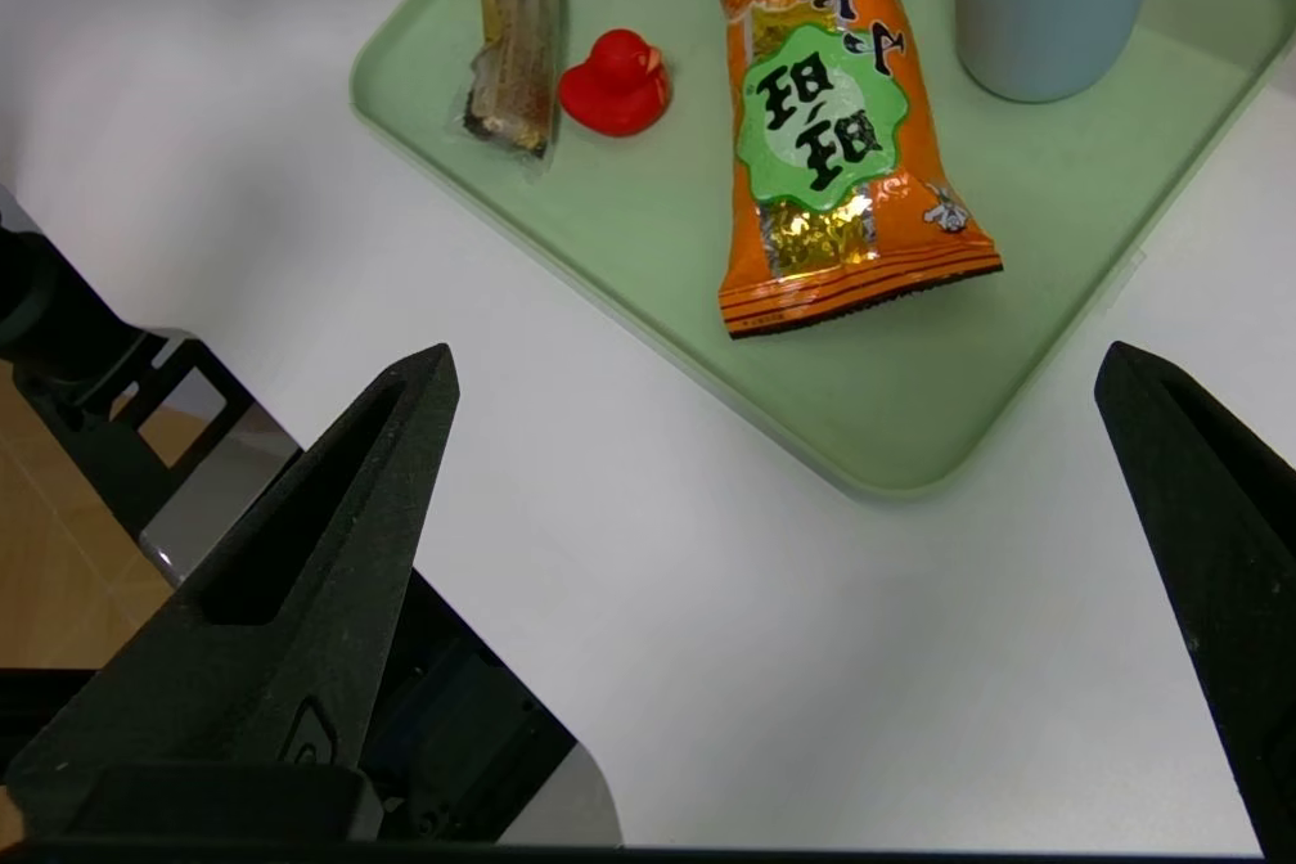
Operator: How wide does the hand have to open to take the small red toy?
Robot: Around 47mm.
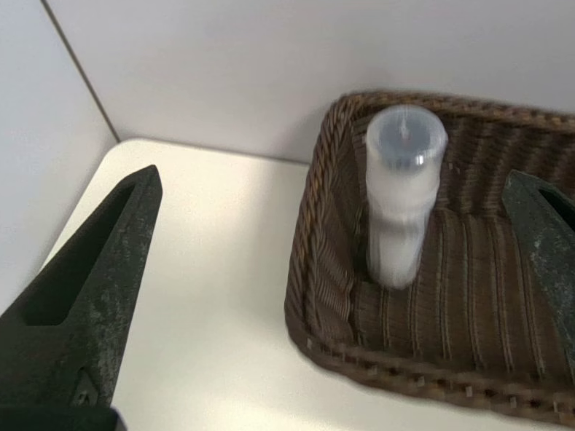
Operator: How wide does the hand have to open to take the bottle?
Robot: Around 39mm.
